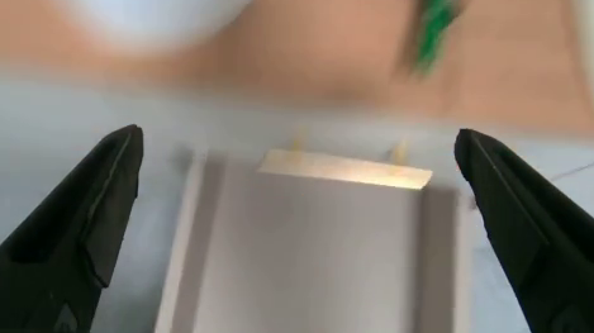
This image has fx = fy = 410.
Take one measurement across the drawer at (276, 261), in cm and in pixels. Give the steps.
Physical size ≈ 36.8 cm
Edges: (170, 260), (469, 265)
Size in the image = √((469 - 170)² + (265 - 260)²) = 299 px
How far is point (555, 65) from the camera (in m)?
0.272
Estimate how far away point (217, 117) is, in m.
0.324
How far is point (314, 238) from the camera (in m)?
0.653
